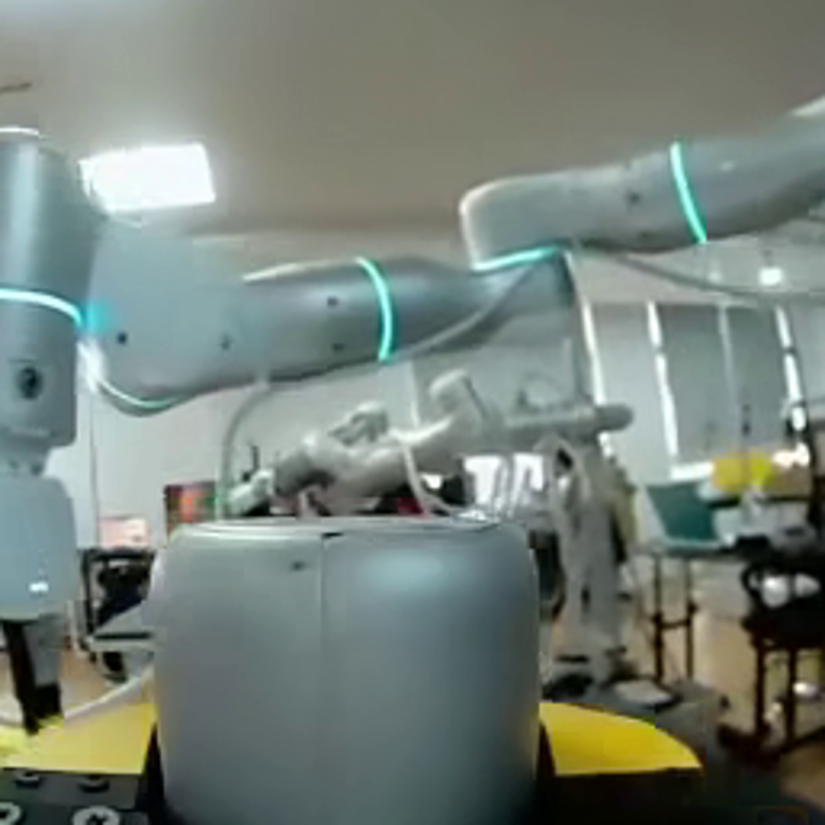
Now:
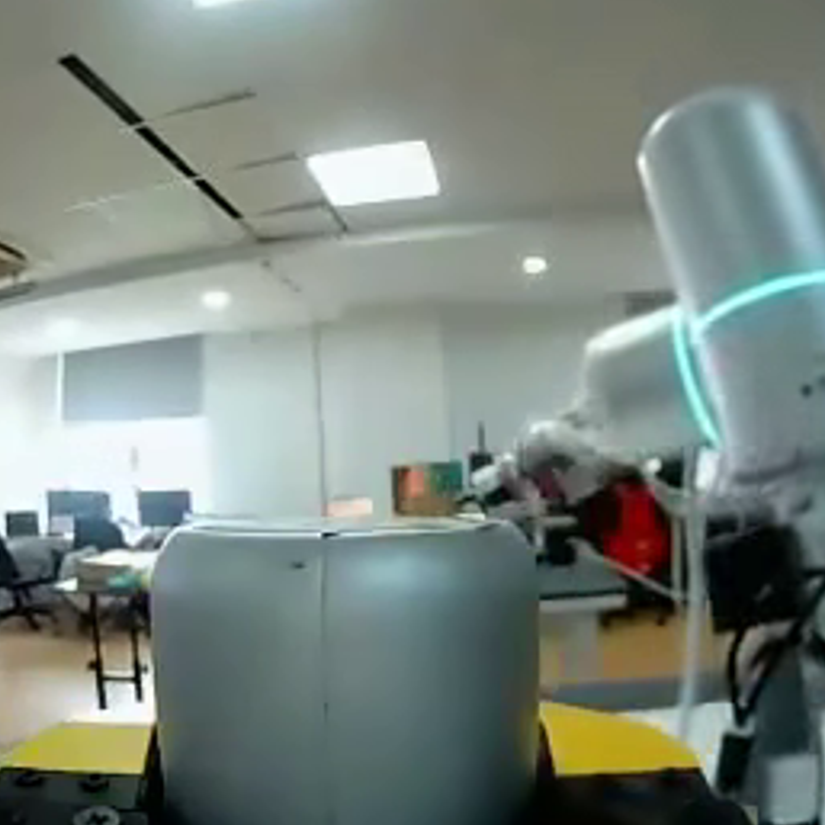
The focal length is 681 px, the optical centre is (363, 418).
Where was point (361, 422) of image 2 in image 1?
[132, 439]
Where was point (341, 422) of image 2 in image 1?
[113, 438]
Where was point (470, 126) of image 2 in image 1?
[252, 129]
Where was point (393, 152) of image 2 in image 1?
[169, 155]
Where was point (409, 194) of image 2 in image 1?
[184, 201]
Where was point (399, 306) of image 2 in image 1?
hidden
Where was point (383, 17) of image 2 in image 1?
[171, 7]
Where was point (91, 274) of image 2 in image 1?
out of view
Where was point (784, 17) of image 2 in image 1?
[594, 29]
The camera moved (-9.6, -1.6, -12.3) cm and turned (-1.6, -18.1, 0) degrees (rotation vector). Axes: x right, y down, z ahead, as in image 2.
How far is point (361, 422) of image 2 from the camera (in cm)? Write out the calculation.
Match in image 1: (132, 439)
Lens distortion: too large to triangulate
Depth ≈ 497.9 cm
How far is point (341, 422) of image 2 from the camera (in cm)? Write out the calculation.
Match in image 1: (113, 438)
Lens distortion: too large to triangulate
Depth ≈ 499.6 cm
